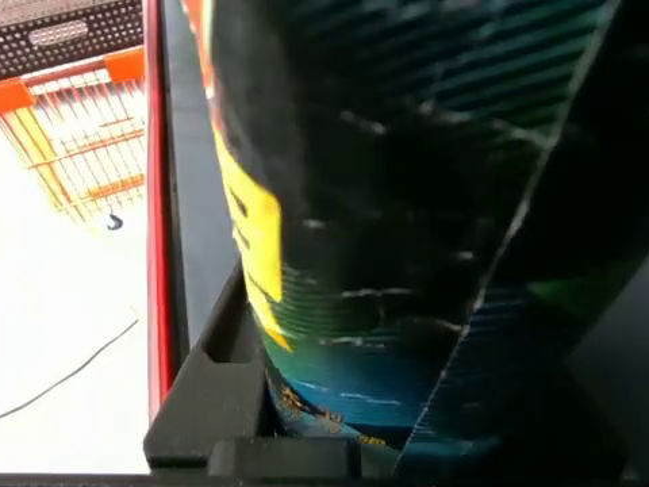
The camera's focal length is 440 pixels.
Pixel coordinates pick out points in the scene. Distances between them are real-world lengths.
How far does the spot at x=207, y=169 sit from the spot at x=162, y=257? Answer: 6.9 centimetres
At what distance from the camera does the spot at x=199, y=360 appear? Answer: 8.0 centimetres
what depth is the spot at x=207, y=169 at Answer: 26.8 centimetres
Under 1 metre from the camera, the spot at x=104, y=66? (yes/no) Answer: yes
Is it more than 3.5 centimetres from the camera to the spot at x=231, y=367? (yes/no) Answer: yes
